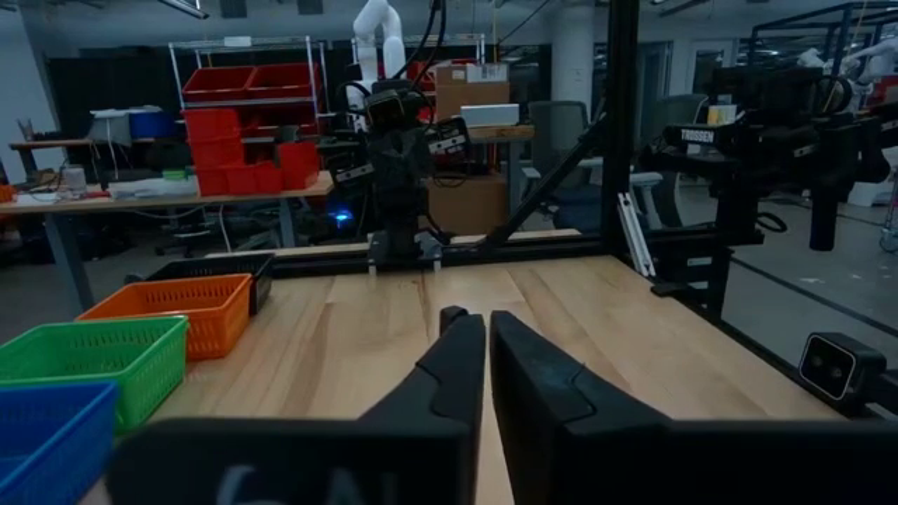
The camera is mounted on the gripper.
left/right + up/down from the gripper's centerline to the blue basket located at column 61, row 449
Report lengths in cm. Answer: 28.0 centimeters to the left, 17.5 centimeters down
How deep is the blue basket located at column 61, row 449 relative to the fingertips, in the gripper's pointing direction? Report lengths in cm. Answer: 14.8 centimeters
